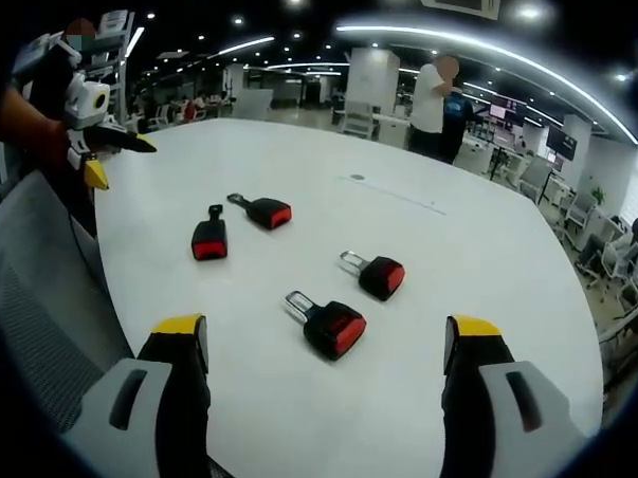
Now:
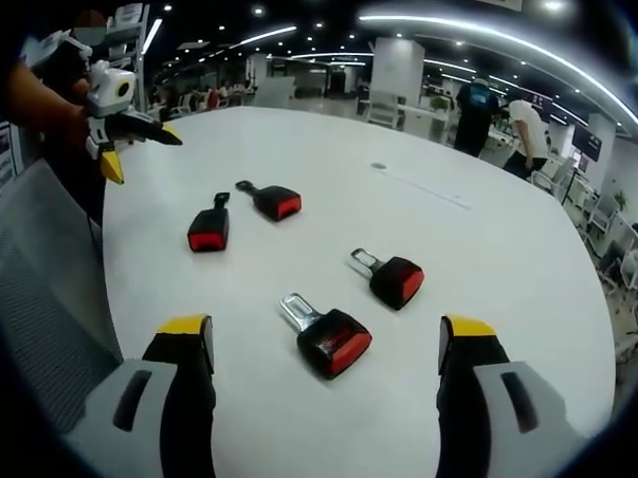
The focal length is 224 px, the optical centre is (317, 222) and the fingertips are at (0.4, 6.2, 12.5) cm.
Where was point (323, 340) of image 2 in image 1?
[327, 326]
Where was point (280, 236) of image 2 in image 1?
[275, 243]
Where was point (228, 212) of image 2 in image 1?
[224, 222]
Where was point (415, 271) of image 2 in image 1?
[396, 267]
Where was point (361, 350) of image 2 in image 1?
[359, 333]
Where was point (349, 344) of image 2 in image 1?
[349, 328]
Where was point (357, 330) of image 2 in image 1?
[354, 316]
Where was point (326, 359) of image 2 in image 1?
[331, 341]
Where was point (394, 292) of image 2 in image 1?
[380, 286]
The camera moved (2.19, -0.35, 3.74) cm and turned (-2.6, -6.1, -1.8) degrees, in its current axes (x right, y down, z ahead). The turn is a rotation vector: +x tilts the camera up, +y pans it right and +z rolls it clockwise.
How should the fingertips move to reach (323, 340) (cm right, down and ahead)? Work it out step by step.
Match in image 1: (327, 326)
Lens distortion: small
Corrected for the turn = (327, 326) rotated by (2.6, 6.1, 1.8) degrees = (348, 315)
Disparity in x = 348 − 323 = 25 px
Pixels from centre = 348 − 317 = 31 px
Depth = (focal length × move right − pixels from centre × move ahead) ÷ disparity = (224 × 2.19 − 31 × 3.74) ÷ 25 = (490.56 − 115.94) ÷ 25 = 374.62 ÷ 25 = 15.0 cm
Right of the camera ≈ 0.5 cm
Down from the camera ≈ 8.8 cm
From the fingertips = (right, down, depth) − fingertips = (0.5, 8.8, 15.0) − (0.4, 6.2, 12.5) = (0.1, 2.6, 2.5) cm
Between the fingers? no
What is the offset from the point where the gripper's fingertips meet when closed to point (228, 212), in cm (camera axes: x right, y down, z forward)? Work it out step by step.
Match in image 1: (224, 222)
Lens distortion: small
Corrected for the turn = (224, 222) rotated by (2.6, 6.1, 1.8) degrees = (251, 210)
Disparity in x = 251 − 228 = 23 px
Pixels from centre = 251 − 317 = -66 px
Depth = (focal length × move right − pixels from centre × move ahead) ÷ disparity = (224 × 2.19 − (-66) × 3.74) ÷ 23 = (490.56 − (-246.84)) ÷ 23 = 737.4 ÷ 23 = 32.1 cm
Right of the camera ≈ -13.6 cm
Down from the camera ≈ -1.6 cm
From the fingertips = (right, down, depth) − fingertips = (-13.6, -1.6, 32.1) − (0.4, 6.2, 12.5) = (-14.0, -7.8, 19.6) cm
Between the fingers? no
